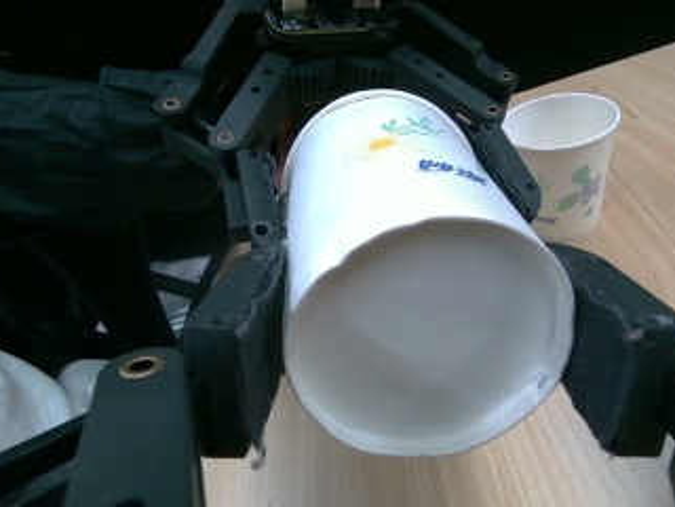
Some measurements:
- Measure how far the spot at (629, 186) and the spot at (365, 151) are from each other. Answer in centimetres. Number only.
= 32.0
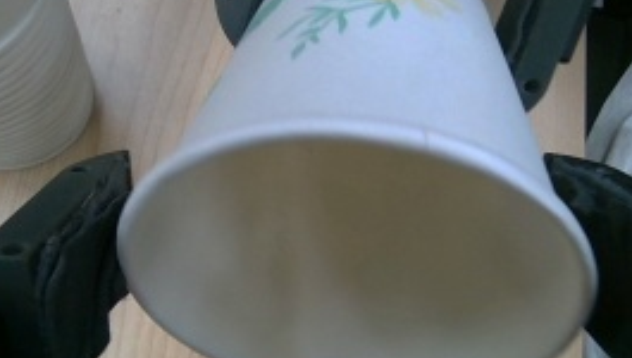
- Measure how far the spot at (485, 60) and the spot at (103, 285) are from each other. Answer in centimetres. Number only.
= 6.7
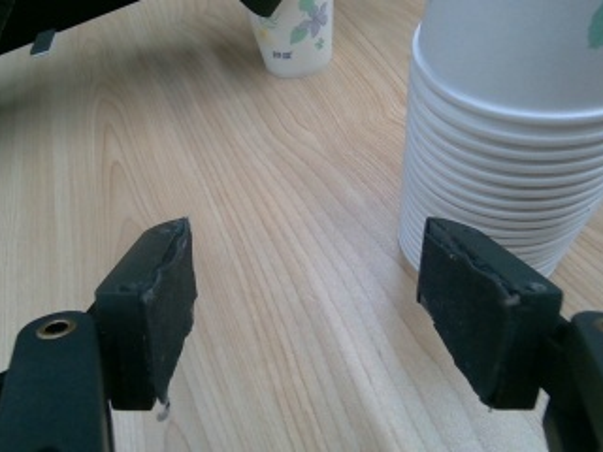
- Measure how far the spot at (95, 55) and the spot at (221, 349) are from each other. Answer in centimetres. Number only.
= 33.9
